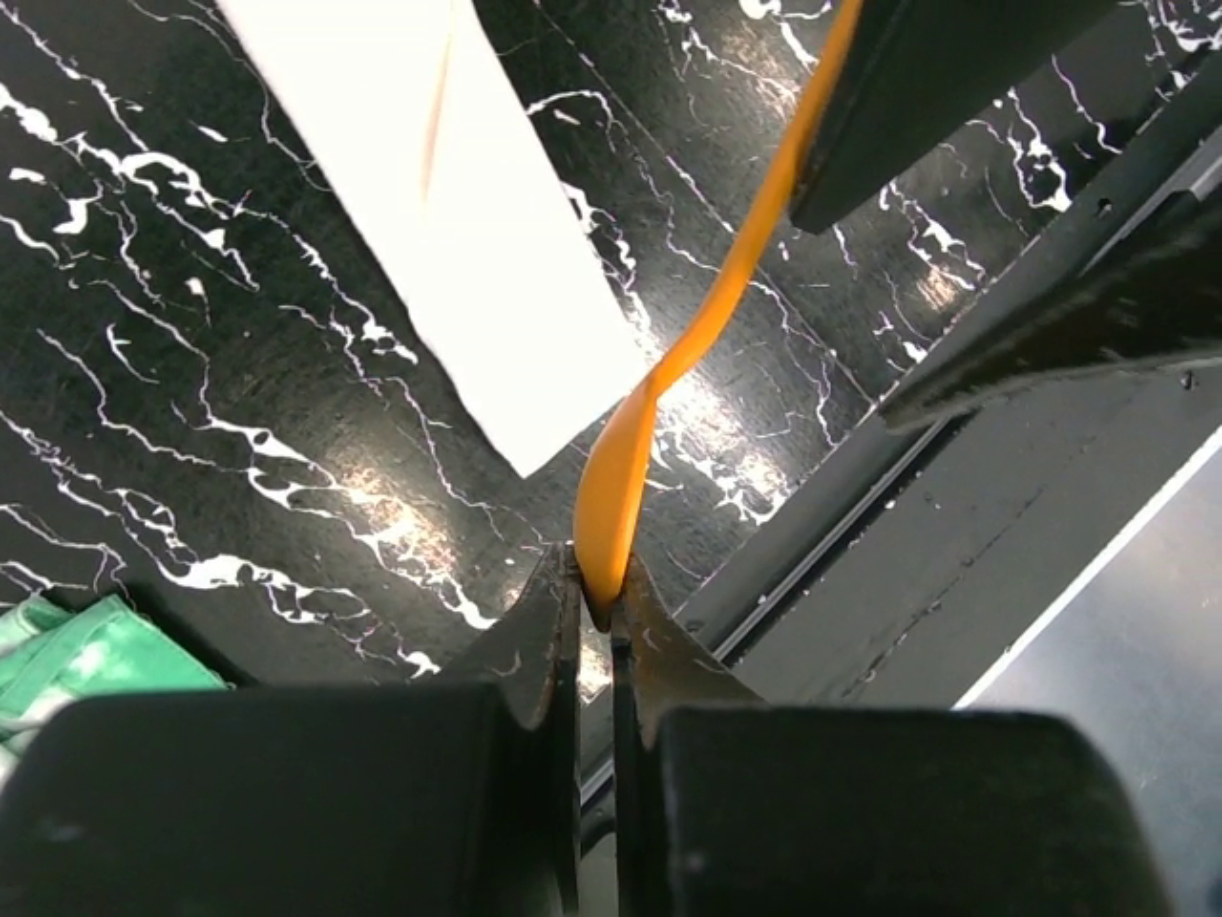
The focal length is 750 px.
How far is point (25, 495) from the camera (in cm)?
30.2
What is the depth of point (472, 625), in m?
0.353
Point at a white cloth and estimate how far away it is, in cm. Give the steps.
Position in the image: (392, 86)
Edge pixels: (367, 241), (537, 138)
Apparent size = sqrt((537 - 367)**2 + (241 - 138)**2) = 199 px
Physical size ~ 7.7 cm
Depth = focal length * physical size / apparent size = 750 * 7.7 / 199 = 29.0 cm
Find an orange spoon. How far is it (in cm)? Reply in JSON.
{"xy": [613, 478], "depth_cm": 12.5}
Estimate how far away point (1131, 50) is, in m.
0.360
